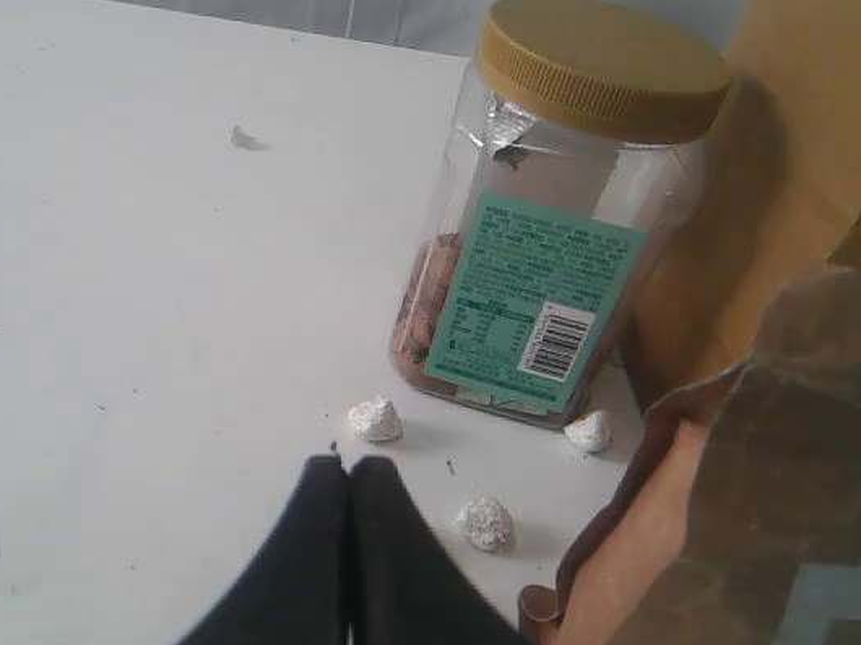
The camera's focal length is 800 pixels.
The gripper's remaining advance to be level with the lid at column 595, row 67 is 17.5 cm.
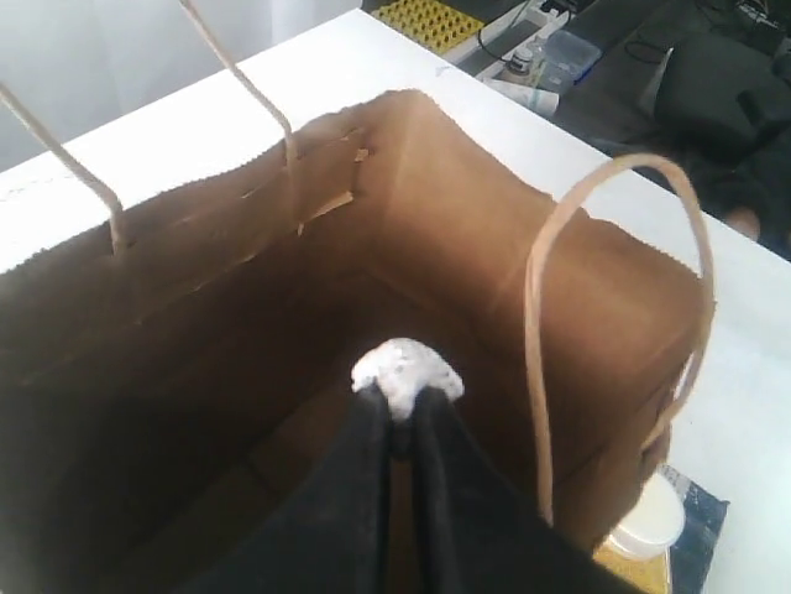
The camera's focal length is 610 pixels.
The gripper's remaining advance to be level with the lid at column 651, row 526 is 11.9 cm.
